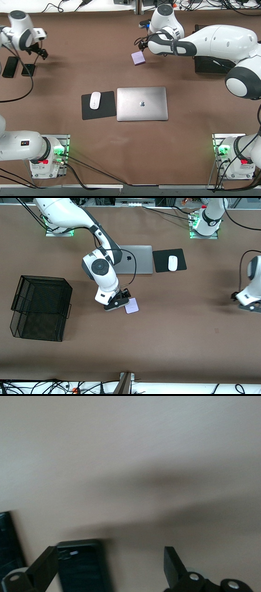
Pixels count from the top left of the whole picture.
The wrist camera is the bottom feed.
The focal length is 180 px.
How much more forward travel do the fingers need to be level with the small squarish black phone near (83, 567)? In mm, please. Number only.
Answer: 61
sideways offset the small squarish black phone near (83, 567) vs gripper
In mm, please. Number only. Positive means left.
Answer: 40
